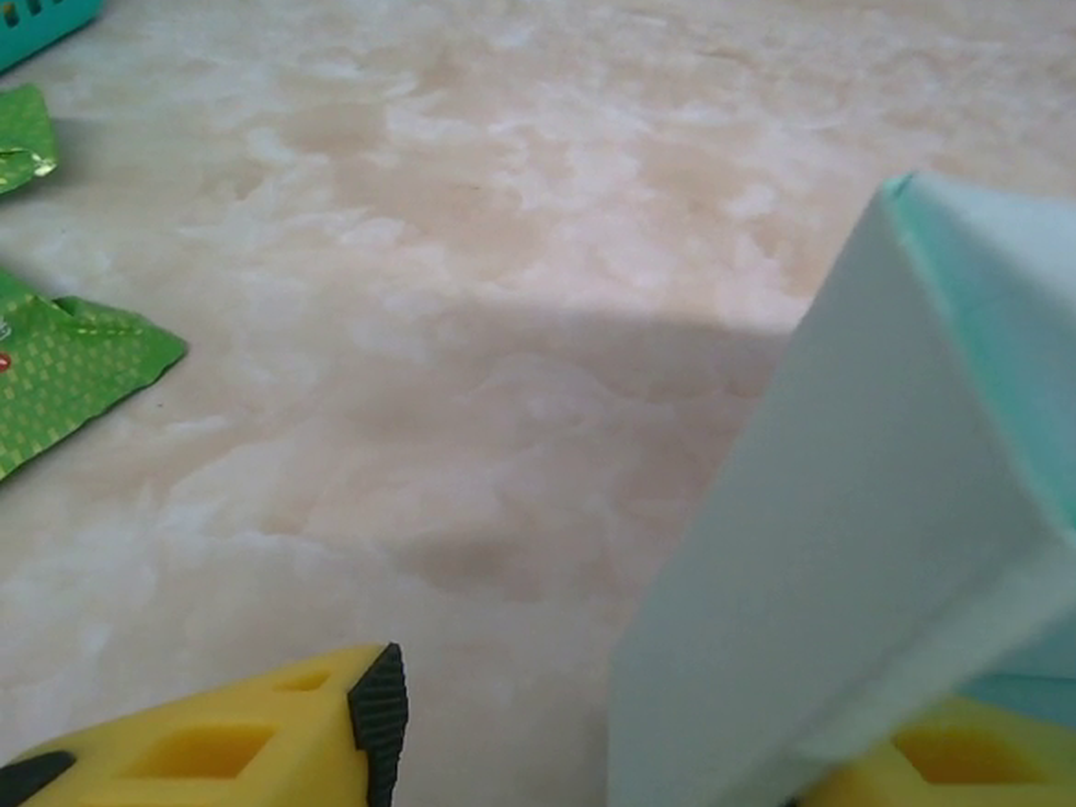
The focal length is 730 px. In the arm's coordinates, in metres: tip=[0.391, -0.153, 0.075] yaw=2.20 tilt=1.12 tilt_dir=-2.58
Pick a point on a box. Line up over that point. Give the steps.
Box: at (920, 488)
Spot straight below the gripper: (535, 785)
Offset right in the image ≈ 0.019 m
Offset up in the image ≈ -0.001 m
Image right, in the arm's axes = (cos(yaw), sin(yaw)) = (cos(2.20), sin(2.20)) = (-0.589, 0.808)
Image up, in the arm's axes = (-sin(yaw), cos(yaw)) = (-0.808, -0.589)
Move = offset right · image right + offset up · image up = 0.019 · (-0.589, 0.808) + (-0.001) · (-0.808, -0.589) = (-0.010, 0.016) m
Goal = tip + move = (0.391, -0.153) + (-0.010, 0.016) = (0.381, -0.137) m
Distance to move = √((-0.010)² + 0.016²) = 0.019 m
Lined up to begin with (within 0.02 m)? 0.019 < 0.02, so yes
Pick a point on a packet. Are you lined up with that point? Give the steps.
Packet: at (74, 368)
Spot straight below the gripper: (535, 785)
Offset right in the image ≈ -0.121 m
Offset up in the image ≈ 0.090 m
Image right, in the arm's axes = (cos(yaw), sin(yaw)) = (cos(2.20), sin(2.20)) = (-0.589, 0.808)
Image up, in the arm's axes = (-sin(yaw), cos(yaw)) = (-0.808, -0.589)
Move = offset right · image right + offset up · image up = -0.121 · (-0.589, 0.808) + 0.090 · (-0.808, -0.589) = (-0.001, -0.151) m
Goal = tip + move = (0.391, -0.153) + (-0.001, -0.151) = (0.390, -0.304) m
Distance to move = √((-0.001)² + (-0.151)²) = 0.151 m
Lined up (within 0.02 m)? 0.151 ≥ 0.02, so no
